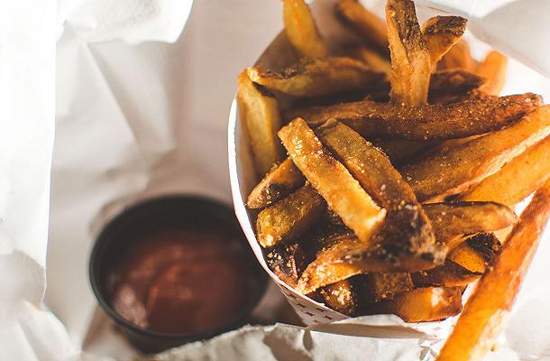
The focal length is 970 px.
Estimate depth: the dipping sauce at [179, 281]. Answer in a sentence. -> The camera is 35.3 centimeters from the dipping sauce at [179, 281].
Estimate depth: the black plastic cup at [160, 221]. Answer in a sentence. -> The camera is 37.0 centimeters from the black plastic cup at [160, 221].
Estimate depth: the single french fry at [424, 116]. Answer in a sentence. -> The camera is 28.3 centimeters from the single french fry at [424, 116].
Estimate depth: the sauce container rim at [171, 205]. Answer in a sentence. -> The camera is 37.0 centimeters from the sauce container rim at [171, 205].
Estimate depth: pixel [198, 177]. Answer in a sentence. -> The camera is 38.5 centimeters from pixel [198, 177].
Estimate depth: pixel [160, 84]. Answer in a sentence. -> The camera is 34.1 centimeters from pixel [160, 84].
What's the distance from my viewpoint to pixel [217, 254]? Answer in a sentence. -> Pixel [217, 254] sits about 36.3 centimeters away.
